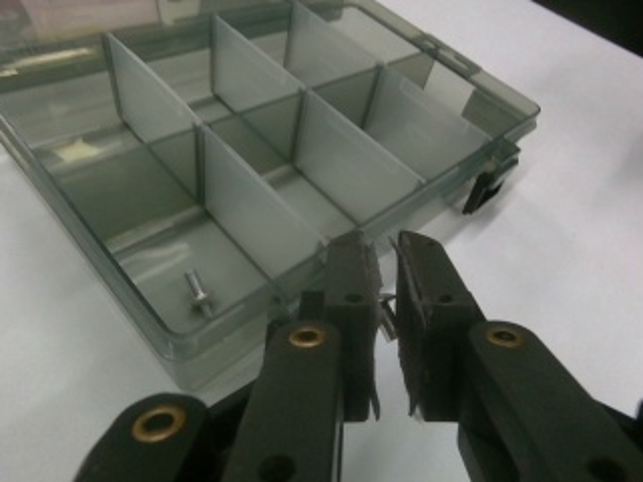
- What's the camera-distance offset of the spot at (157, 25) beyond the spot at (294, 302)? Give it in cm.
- 7.6 centimeters
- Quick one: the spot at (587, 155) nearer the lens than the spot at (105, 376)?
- no
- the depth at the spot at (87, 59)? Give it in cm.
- 17.1 centimeters
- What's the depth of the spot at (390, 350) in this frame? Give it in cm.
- 15.4 centimeters
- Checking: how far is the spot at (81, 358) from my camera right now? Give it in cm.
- 13.3 centimeters
